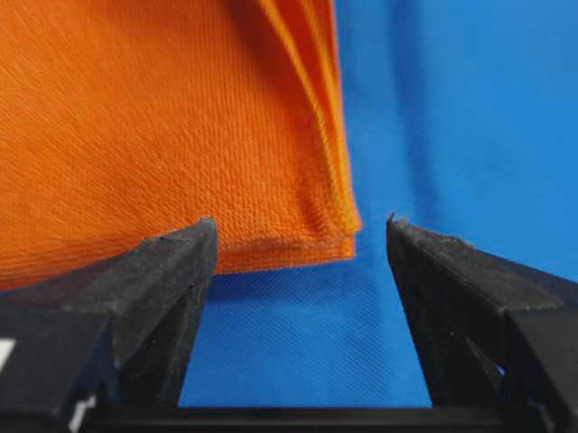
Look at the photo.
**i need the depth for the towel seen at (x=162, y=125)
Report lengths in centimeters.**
It's roughly 23.0 centimeters from the lens.

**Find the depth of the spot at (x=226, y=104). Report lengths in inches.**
I'd say 9.1 inches.

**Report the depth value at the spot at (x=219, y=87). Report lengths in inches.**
The camera is 9.2 inches from the spot at (x=219, y=87).

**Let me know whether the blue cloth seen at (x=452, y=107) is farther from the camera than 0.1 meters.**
Yes.

